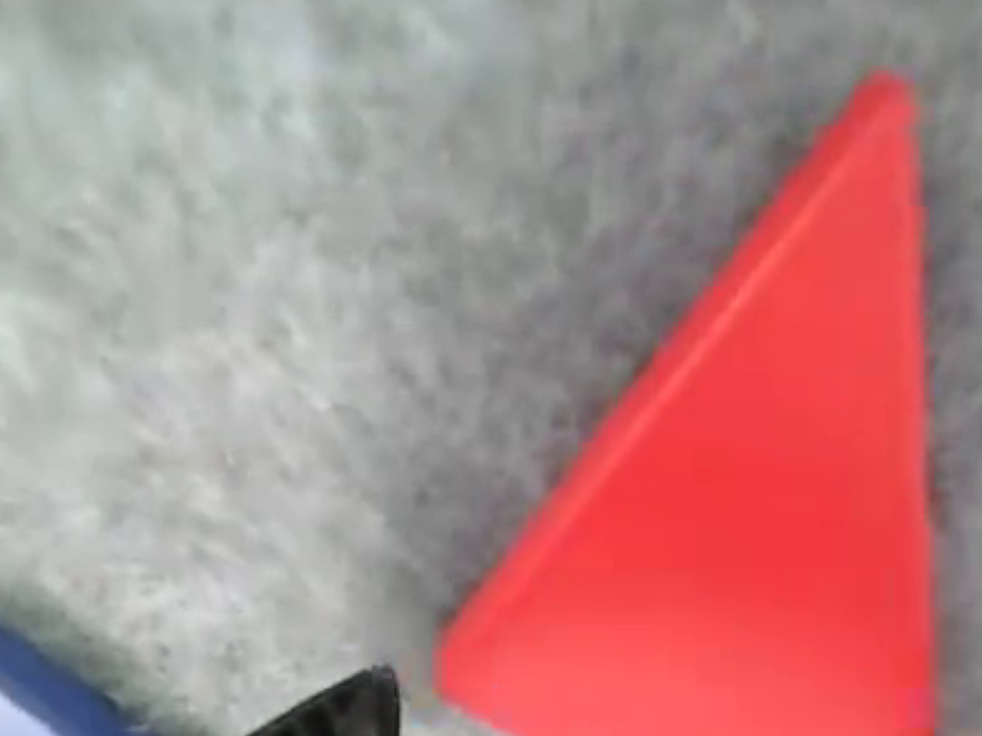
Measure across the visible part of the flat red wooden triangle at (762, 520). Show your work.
Actual size ≈ 3.8 cm
Edge pixels: (526, 528), (928, 516)
Size in pixels = √((928 − 526)² + (528 − 516)²) = 402 px
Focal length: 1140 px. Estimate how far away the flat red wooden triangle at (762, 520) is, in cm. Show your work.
Depth = focal length × actual size / size in pixels = 1140 × 3.8 / 402 = 10.8 cm
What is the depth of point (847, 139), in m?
0.091
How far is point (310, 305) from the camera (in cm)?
10.5
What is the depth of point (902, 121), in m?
0.089
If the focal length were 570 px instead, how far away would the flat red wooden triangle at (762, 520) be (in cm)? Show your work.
Depth = focal length × actual size / size in pixels = 570 × 3.8 / 402 = 5.4 cm
